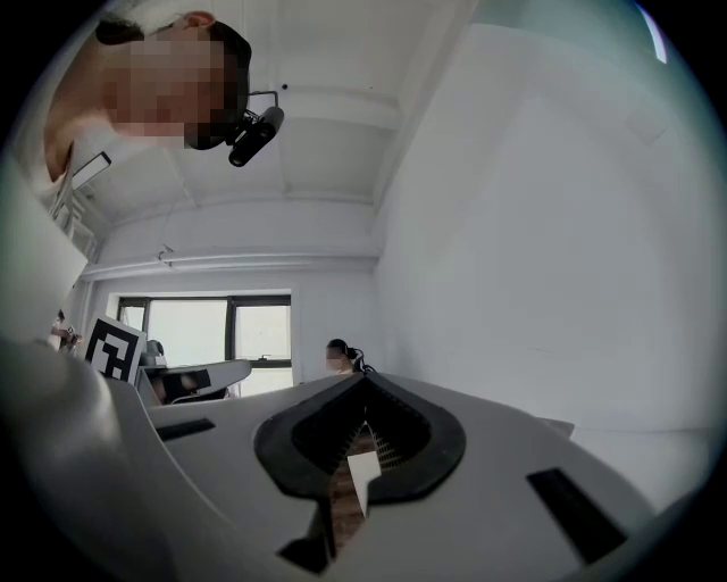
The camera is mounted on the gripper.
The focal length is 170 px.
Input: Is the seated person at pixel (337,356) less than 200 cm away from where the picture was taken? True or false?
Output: true
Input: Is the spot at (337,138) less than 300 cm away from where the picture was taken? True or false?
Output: true
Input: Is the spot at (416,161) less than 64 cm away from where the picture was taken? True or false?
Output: false
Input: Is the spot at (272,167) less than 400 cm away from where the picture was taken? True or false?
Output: true
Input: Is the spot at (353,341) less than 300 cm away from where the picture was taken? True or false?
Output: true
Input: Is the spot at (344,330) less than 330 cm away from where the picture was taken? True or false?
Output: true
